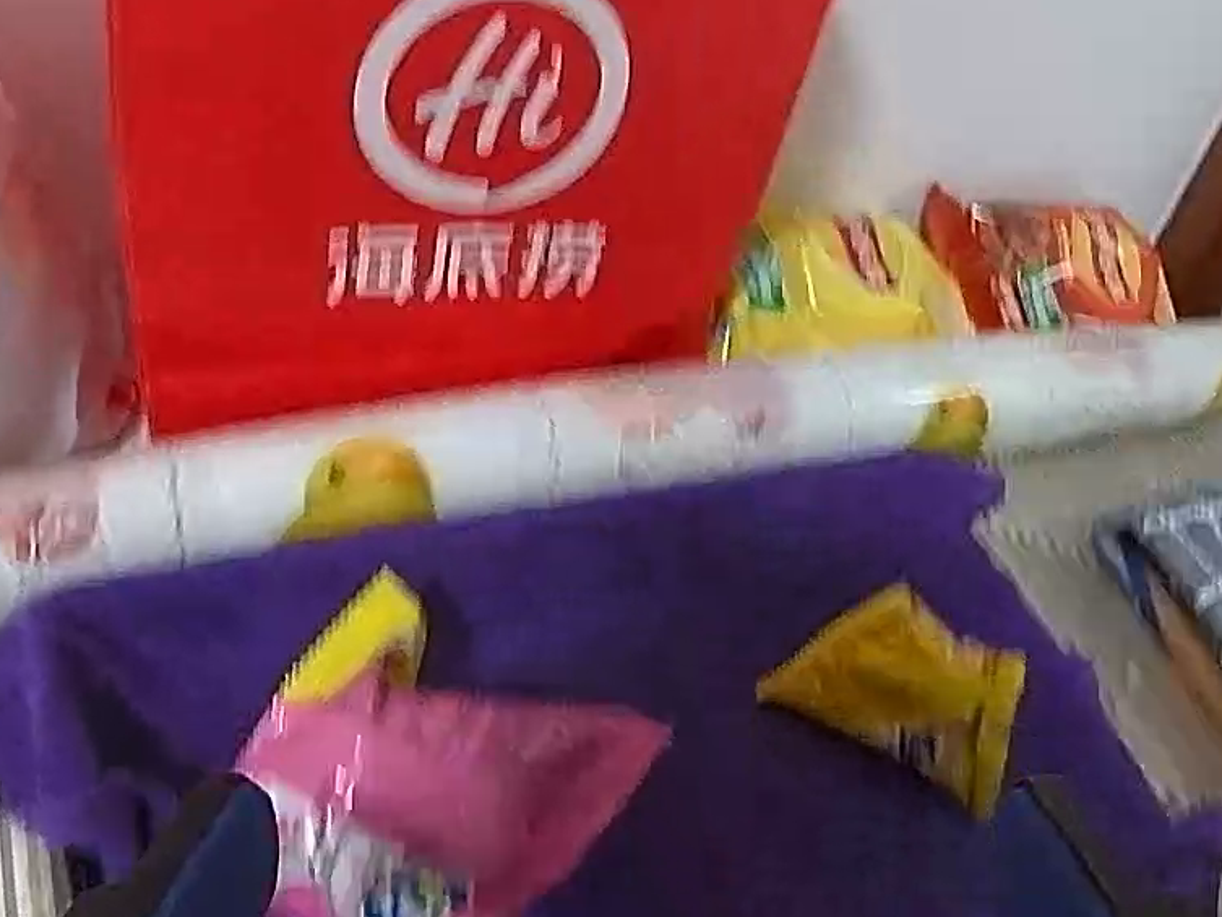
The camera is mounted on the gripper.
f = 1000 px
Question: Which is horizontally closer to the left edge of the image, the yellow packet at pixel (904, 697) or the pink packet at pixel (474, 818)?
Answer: the pink packet

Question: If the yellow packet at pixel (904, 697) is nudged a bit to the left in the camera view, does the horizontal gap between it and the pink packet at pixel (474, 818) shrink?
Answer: yes

